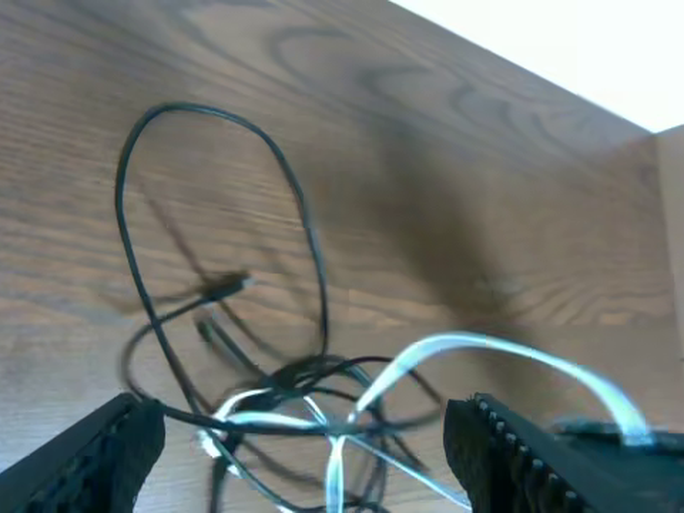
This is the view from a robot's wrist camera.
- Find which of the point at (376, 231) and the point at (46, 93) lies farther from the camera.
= point at (376, 231)
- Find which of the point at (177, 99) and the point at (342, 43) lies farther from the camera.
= point at (342, 43)
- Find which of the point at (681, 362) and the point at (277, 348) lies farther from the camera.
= point at (681, 362)
